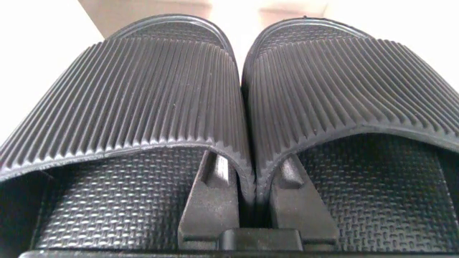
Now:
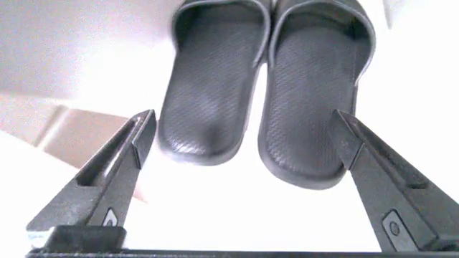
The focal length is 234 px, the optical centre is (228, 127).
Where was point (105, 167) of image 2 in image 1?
on the gripper
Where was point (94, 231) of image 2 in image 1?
on the gripper
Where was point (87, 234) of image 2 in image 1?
on the gripper
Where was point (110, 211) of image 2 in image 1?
on the gripper
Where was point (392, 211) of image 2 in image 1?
on the gripper
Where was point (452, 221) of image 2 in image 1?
on the gripper
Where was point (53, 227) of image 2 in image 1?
on the gripper
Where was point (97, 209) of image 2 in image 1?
on the gripper
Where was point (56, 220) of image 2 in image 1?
on the gripper
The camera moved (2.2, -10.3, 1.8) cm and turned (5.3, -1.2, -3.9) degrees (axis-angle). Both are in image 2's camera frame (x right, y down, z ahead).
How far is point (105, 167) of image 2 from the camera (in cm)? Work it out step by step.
Same point in image 1: it moves with the camera, so can't triangulate
Estimated depth ≈ 8.7 cm
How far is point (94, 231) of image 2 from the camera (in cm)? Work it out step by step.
Same point in image 1: it moves with the camera, so can't triangulate
Estimated depth ≈ 6.2 cm
